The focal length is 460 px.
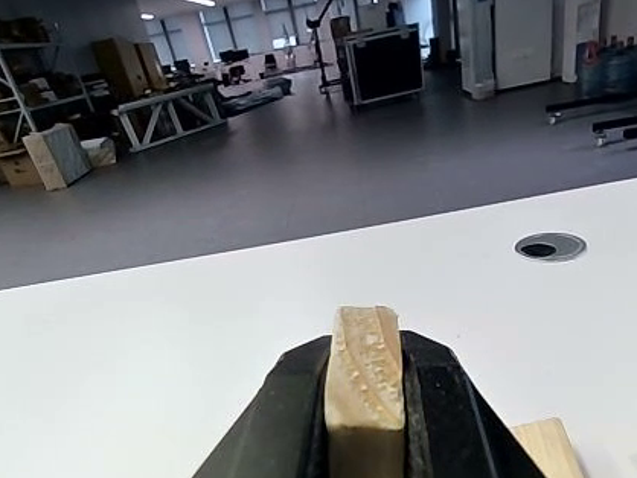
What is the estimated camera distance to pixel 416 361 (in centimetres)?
7.4

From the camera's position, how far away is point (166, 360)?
359mm

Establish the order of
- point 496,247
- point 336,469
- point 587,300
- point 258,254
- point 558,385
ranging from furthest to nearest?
1. point 258,254
2. point 496,247
3. point 587,300
4. point 558,385
5. point 336,469

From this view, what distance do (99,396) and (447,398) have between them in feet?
1.090

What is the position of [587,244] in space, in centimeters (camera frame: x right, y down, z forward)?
(23.0, 0.3, 37.6)

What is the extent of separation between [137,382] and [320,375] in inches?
12.06

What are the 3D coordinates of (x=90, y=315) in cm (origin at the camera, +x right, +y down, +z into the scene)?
(-21.5, 7.6, 46.4)

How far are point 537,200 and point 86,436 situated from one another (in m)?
0.458

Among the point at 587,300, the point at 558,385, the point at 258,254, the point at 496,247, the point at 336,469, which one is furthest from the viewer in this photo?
the point at 258,254

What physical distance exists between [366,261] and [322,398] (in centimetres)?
37.6

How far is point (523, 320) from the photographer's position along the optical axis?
300 mm

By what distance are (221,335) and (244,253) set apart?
168 millimetres

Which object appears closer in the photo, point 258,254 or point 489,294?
point 489,294

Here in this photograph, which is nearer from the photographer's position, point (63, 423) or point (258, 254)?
point (63, 423)

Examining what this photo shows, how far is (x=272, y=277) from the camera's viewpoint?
1.495 ft

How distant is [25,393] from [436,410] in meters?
0.393

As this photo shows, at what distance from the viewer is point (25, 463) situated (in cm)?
28.6

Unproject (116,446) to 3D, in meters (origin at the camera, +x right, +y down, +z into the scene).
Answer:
(-0.121, 0.126, 0.279)

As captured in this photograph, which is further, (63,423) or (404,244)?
(404,244)

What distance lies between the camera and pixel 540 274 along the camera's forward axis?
34.9 cm

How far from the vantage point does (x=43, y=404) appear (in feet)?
1.124

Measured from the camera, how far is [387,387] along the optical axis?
0.226 ft

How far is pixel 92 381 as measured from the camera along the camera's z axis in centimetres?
35.4
